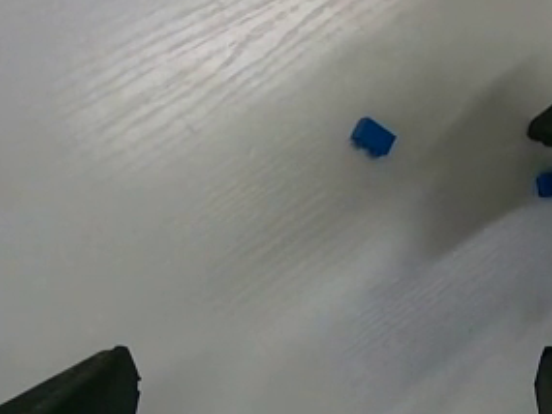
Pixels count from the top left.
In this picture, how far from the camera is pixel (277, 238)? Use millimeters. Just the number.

315

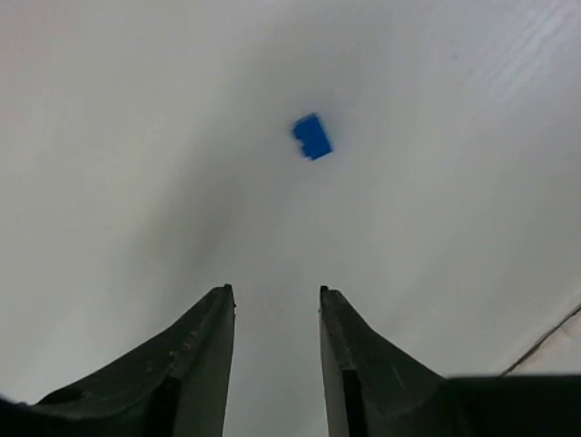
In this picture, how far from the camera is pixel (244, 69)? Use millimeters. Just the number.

198

